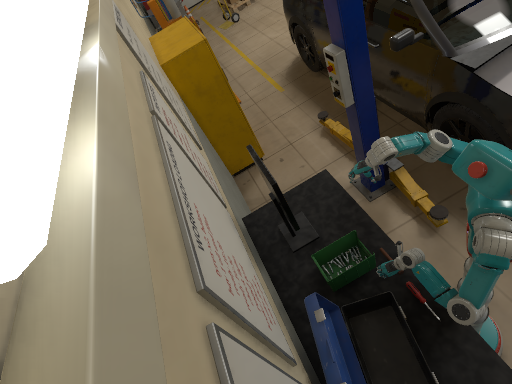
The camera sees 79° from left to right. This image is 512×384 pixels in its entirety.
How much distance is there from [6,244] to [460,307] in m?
1.12

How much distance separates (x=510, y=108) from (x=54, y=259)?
96.27 inches

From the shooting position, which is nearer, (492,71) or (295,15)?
(492,71)

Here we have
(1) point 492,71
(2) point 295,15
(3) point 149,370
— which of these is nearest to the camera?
(3) point 149,370

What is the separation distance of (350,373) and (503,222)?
0.70 metres

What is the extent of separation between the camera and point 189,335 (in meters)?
0.41

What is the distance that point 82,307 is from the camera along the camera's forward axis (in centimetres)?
18.1

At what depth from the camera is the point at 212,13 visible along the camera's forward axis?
8027 millimetres

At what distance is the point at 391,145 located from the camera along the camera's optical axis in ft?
2.98

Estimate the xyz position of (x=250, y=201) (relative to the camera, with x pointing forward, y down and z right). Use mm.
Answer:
(3371, 103, -59)

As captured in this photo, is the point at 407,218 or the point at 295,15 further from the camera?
the point at 295,15

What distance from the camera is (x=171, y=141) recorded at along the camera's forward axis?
101.8 centimetres

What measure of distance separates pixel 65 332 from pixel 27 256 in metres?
0.07

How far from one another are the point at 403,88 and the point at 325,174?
146.7 centimetres

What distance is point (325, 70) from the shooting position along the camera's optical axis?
441.4 cm

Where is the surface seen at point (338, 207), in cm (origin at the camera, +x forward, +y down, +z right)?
(169.3, 8.4, 44.7)

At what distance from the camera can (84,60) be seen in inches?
21.42

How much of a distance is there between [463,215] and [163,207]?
2552 mm

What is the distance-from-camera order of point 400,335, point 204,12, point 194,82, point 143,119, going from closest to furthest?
point 143,119, point 400,335, point 194,82, point 204,12

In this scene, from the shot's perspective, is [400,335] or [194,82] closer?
[400,335]

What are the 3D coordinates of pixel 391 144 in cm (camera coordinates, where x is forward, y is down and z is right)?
(91.0, -13.8, 39.5)

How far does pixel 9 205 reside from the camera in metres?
0.11

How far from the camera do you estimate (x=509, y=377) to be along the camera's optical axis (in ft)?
3.37
